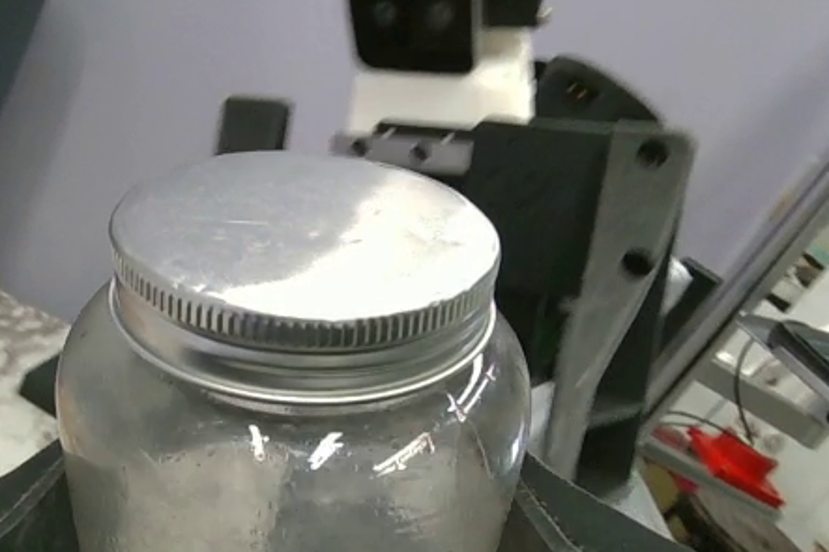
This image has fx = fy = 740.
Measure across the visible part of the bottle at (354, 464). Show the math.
Physical size ≈ 6.3 cm
Edge pixels: (66, 464), (519, 464)
Size in pixels = 519 - 66 = 453 px
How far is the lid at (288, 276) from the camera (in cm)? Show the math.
Physical size ≈ 4.6 cm
Edge pixels: (116, 276), (494, 276)
Size in pixels = 494 - 116 = 378 px
Distance from the camera = focal length * physical size / size in pixels = 740 * 4.6 / 378 = 9.0 cm
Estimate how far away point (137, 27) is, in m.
0.682
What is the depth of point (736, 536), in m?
1.493
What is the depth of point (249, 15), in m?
0.663
